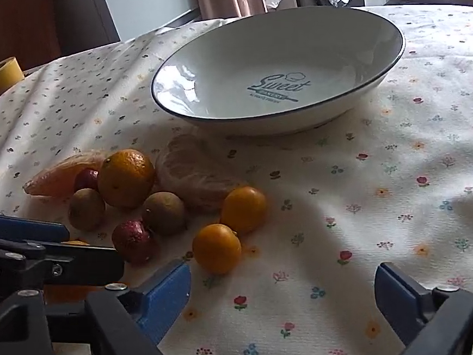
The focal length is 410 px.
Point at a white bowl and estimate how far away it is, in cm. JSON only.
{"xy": [283, 70], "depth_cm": 35.6}
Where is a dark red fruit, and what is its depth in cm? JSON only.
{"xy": [86, 178], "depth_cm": 26.2}
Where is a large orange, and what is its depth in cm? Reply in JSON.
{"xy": [126, 176], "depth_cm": 24.1}
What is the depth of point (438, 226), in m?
0.191
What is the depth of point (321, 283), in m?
0.185
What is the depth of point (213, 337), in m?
0.175
